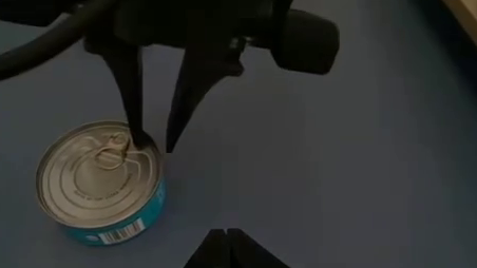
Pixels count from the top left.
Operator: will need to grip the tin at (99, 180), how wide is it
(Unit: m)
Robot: 0.083 meters.
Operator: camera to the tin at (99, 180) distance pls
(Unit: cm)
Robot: 23.0 centimeters.
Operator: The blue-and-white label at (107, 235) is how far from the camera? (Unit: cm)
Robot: 22.4 centimeters.
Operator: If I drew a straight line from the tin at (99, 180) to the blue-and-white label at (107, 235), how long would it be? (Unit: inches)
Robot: 1.5 inches.
